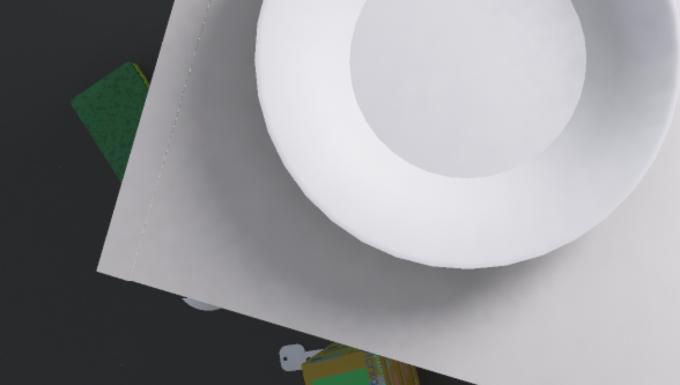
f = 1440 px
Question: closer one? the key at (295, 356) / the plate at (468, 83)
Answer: plate

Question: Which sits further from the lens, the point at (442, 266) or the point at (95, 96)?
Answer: point at (95, 96)

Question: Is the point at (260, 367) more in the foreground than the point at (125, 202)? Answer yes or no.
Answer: No.

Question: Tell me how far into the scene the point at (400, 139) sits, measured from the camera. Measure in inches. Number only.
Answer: 27.7

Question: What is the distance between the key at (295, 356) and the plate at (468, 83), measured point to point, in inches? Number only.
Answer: 27.8

